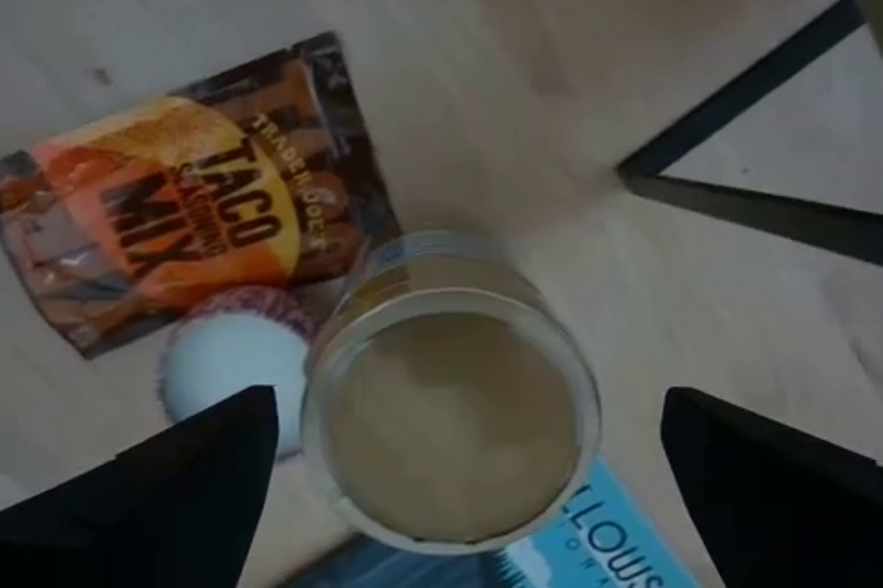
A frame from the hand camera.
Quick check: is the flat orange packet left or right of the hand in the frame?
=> left
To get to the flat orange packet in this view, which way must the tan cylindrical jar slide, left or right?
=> left
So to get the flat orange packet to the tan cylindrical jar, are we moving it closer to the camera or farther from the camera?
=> closer
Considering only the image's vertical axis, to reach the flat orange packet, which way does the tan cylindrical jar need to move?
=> up
